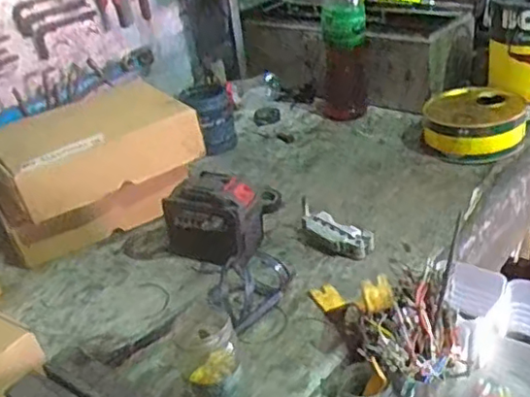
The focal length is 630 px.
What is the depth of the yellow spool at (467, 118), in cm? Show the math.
Edge pixels: (421, 123), (526, 123)
True size: about 17.4 cm
Size in pixels = 526 - 421 = 105 px
Distance = focal length * true size / size in pixels = 630 * 17.4 / 105 = 104.4 cm
